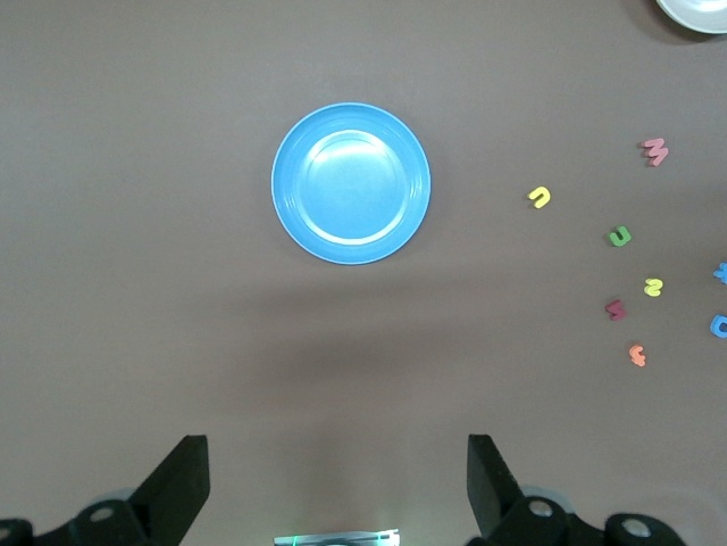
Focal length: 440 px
Say whether the blue plate at (350,183) is located less than 40 cm from the camera that shot this. (yes/no)

No.

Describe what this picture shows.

A blue plate and several small colorful letter-like pieces lie on a plain grayish-brown surface, with part of a white dish at the top right corner and black gripper fingers at the bottom.

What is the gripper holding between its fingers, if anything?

Nothing, it looks empty.

What is the distance between the surface at (85,178) and the blue plate at (350,183), measured point to point in cm?

33.9 cm.

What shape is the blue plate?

The blue plate is round.

